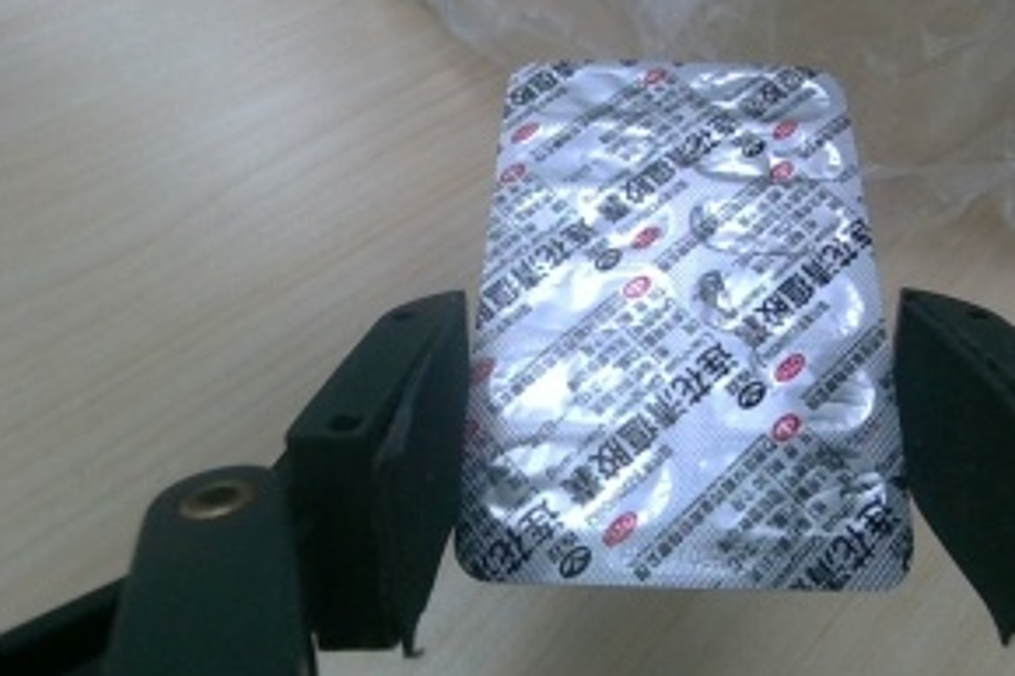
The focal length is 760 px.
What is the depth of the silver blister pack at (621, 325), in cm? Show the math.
True size: about 5.2 cm
Endpoints: (477, 325), (883, 325)
Size in the image = 883 - 477 = 406 px
Distance from the camera = focal length * true size / size in the image = 760 * 5.2 / 406 = 9.7 cm
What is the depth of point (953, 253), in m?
0.236
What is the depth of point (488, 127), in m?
0.256
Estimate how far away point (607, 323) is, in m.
0.097
